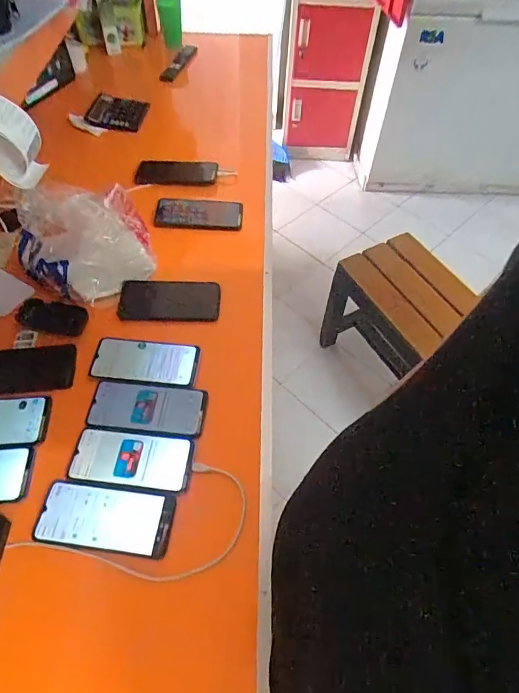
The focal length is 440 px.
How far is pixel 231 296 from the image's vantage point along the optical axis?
38.02 inches

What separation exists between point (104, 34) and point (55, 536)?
1.45 m

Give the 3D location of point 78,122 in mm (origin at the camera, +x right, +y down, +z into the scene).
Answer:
(-439, -542, 1072)

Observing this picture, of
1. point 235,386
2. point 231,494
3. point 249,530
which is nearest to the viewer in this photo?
point 231,494

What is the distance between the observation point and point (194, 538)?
55.8cm

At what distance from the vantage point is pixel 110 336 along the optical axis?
2.442 feet

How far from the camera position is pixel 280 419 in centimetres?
145.0

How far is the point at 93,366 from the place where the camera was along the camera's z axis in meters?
0.69

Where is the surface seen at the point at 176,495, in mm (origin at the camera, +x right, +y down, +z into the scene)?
(-108, 194, 576)

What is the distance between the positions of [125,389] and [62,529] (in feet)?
0.67

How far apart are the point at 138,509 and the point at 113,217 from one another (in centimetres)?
45.5

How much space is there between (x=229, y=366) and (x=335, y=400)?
0.76 m

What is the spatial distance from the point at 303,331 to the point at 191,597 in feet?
4.18

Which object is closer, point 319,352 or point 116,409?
point 116,409

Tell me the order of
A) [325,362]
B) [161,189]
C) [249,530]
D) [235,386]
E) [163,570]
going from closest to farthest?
[163,570] < [249,530] < [161,189] < [235,386] < [325,362]

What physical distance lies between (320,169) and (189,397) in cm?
230.5

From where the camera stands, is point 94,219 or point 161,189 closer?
point 94,219

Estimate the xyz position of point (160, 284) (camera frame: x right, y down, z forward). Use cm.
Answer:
(-17.1, -10.8, 76.6)

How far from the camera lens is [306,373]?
1.74m

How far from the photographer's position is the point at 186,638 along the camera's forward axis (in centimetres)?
58.8

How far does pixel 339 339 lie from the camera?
1785mm

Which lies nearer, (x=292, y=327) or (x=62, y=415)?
(x=62, y=415)

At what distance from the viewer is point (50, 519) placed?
1.823ft
